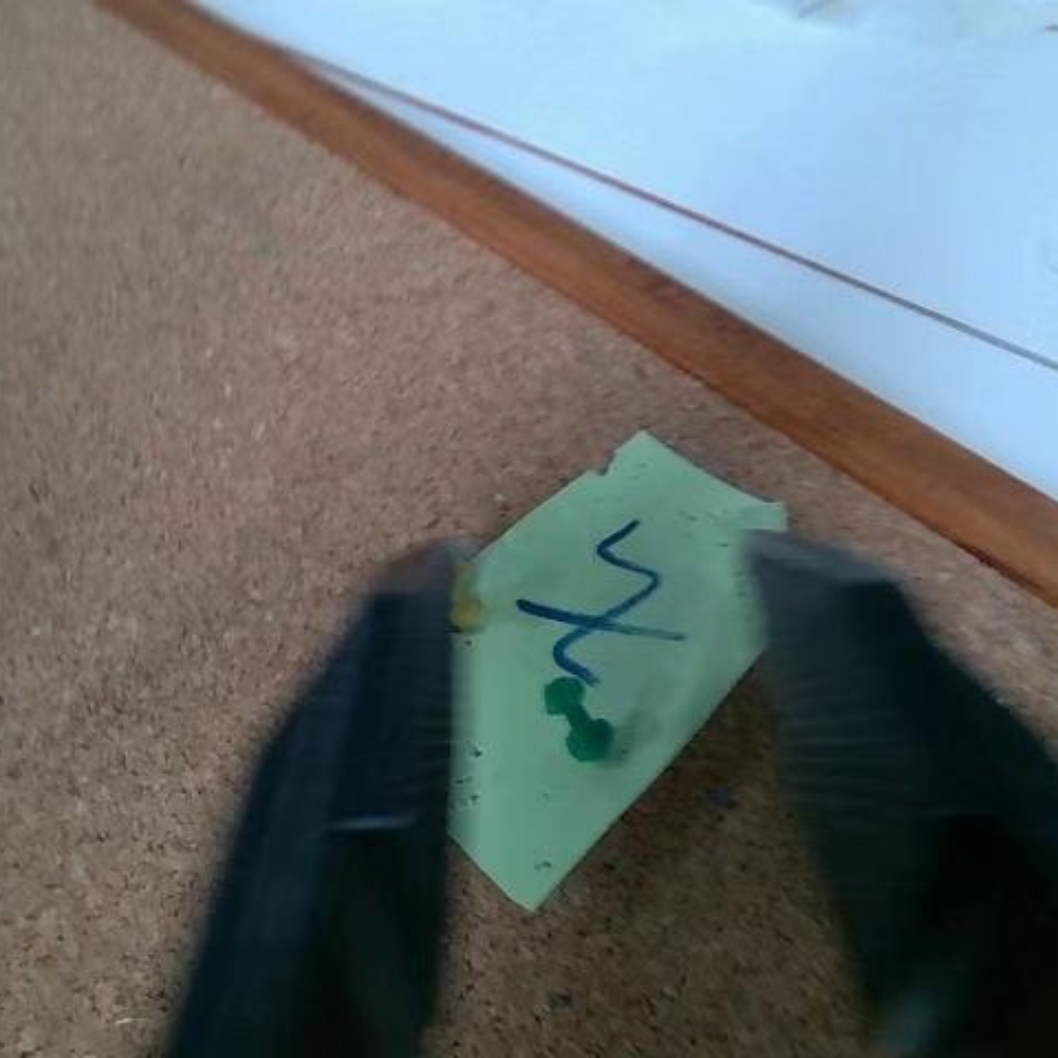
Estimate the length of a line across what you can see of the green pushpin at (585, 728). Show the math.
Actual span ≈ 1.5 cm
Endpoints: (558, 680), (603, 761)
Apparent span = √((603 - 558)² + (761 - 680)²) = 93 px
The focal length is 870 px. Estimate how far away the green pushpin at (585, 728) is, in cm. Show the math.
Distance from the camera = focal length × actual span / apparent span = 870 × 1.5 / 93 = 14.0 cm
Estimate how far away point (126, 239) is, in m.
0.21
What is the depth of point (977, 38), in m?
0.25
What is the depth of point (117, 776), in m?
0.14
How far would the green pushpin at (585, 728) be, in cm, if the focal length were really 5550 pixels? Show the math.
Distance from the camera = focal length × actual span / apparent span = 5550 × 1.5 / 93 = 89.5 cm
